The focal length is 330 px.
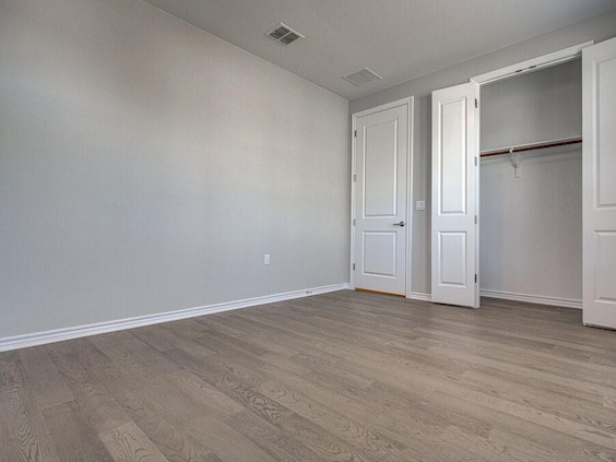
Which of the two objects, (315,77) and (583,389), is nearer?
(583,389)

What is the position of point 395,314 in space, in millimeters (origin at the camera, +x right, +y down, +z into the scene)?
(887, 832, 3253)

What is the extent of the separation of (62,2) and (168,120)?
39.8 inches

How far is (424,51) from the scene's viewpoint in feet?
11.5

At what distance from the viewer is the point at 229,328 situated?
275cm

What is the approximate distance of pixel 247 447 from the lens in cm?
120

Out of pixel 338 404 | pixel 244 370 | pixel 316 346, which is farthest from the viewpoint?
pixel 316 346

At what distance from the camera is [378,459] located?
1117 mm

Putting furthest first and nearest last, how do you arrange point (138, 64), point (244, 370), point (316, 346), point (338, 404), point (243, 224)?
point (243, 224), point (138, 64), point (316, 346), point (244, 370), point (338, 404)

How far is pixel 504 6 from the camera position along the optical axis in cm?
277

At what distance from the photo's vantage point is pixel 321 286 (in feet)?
14.6

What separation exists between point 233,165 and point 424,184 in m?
2.30

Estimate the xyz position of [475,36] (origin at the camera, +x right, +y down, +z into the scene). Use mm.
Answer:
(1685, -1949, 3214)

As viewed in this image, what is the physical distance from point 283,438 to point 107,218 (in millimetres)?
2230

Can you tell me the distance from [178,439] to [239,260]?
7.64 ft

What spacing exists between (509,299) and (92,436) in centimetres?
426

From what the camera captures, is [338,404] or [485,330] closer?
[338,404]

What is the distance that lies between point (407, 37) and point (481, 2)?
71 centimetres

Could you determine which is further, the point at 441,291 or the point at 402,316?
the point at 441,291

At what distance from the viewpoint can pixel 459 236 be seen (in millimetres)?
3618

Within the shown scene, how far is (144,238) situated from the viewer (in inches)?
113

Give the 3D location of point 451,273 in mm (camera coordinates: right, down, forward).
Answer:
(1639, 484, 3660)

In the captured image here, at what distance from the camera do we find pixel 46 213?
7.90ft
